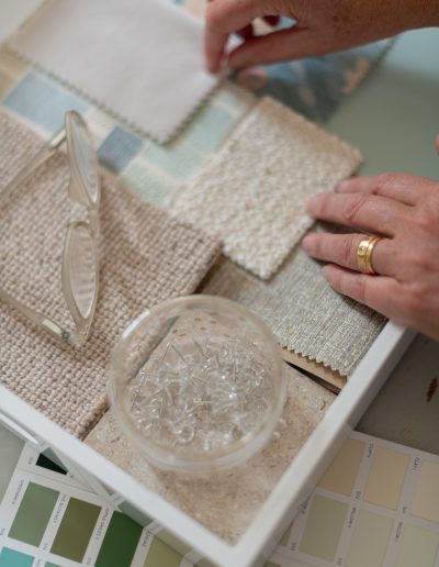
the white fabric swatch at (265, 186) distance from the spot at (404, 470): 175 mm
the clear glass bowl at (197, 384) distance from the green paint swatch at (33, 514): 118 mm
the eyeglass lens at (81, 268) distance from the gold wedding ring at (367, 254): 150 mm
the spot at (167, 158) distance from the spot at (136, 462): 190 mm
